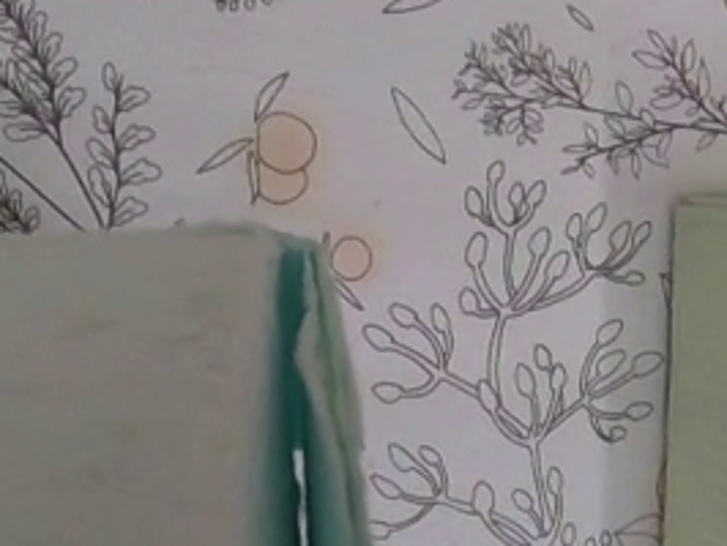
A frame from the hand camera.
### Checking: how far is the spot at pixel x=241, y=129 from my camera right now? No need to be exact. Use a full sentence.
The distance between the camera and the spot at pixel x=241, y=129 comes out to 6 inches.

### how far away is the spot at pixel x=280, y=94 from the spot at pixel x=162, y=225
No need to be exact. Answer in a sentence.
The distance separating the spot at pixel x=162, y=225 and the spot at pixel x=280, y=94 is roughly 1 inch.

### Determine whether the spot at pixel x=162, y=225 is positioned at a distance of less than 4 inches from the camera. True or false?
false

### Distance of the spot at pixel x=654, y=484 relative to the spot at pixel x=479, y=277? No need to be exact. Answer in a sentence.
The spot at pixel x=479, y=277 and the spot at pixel x=654, y=484 are 2 inches apart.

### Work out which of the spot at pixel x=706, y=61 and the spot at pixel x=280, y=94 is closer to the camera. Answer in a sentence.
Comparing the spot at pixel x=706, y=61 and the spot at pixel x=280, y=94, the smaller distance from the camera belongs to the spot at pixel x=280, y=94.

